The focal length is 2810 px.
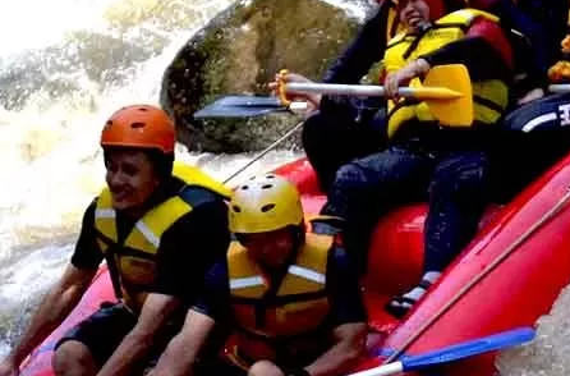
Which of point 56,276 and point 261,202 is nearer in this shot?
point 261,202

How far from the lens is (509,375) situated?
27.1 ft

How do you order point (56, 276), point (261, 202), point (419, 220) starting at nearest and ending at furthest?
1. point (261, 202)
2. point (419, 220)
3. point (56, 276)

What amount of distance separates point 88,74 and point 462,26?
896 centimetres

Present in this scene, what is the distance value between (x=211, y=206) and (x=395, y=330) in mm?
662

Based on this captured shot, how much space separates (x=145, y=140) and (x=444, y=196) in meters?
1.40

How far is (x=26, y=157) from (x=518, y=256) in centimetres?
846

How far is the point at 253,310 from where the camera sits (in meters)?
7.99

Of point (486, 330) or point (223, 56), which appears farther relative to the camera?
point (223, 56)

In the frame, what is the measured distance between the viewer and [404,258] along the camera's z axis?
30.6 ft

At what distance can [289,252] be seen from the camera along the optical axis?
791 centimetres

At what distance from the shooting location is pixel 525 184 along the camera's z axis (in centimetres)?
975

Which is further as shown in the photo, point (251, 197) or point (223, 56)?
point (223, 56)

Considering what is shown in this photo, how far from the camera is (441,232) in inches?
353

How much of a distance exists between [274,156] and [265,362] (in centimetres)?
651

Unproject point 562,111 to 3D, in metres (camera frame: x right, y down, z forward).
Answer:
(0.96, -0.26, 9.70)

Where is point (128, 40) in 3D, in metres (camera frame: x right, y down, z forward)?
(-1.03, -0.98, 18.57)

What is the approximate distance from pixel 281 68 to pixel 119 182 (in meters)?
6.78

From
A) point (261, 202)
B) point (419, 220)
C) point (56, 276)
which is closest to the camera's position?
point (261, 202)

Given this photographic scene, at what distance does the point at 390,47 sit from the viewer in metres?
9.71

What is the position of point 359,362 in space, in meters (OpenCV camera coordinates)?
(0.21, 0.50, 8.08)

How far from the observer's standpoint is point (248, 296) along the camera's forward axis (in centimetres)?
797

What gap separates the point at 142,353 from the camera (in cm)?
806
